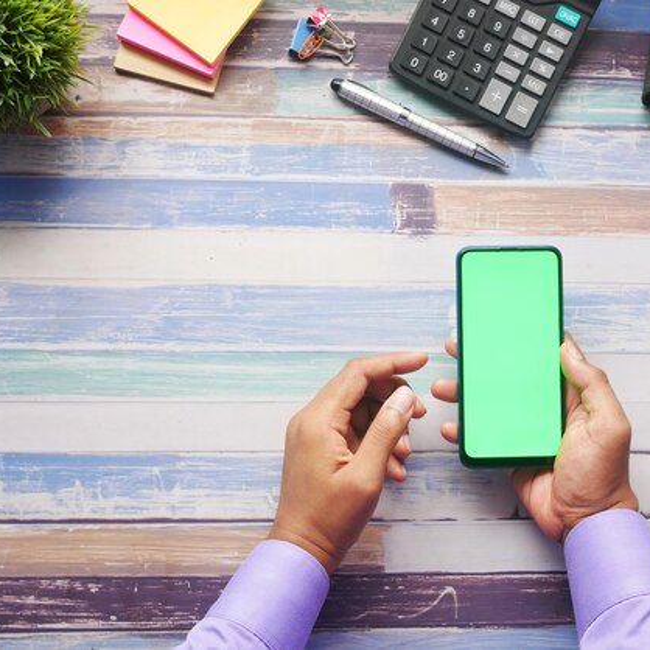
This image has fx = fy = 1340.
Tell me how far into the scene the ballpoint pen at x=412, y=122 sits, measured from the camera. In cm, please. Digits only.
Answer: 98.2
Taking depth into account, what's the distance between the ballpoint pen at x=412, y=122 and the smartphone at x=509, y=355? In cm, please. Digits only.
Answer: 18.8
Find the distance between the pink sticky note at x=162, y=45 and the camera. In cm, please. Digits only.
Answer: 97.7
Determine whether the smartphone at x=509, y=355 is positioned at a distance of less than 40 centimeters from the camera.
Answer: no
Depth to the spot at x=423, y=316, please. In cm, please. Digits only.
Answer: 97.8
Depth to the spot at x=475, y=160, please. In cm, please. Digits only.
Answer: 99.0
